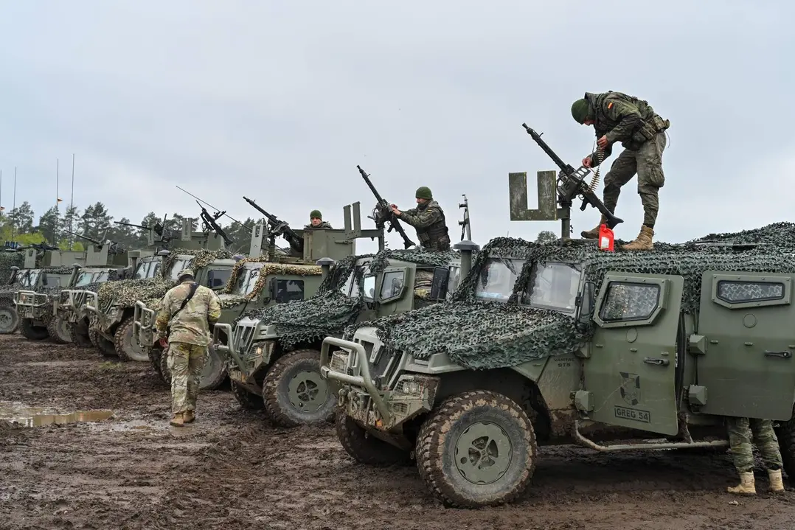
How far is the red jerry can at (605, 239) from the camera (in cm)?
724.6
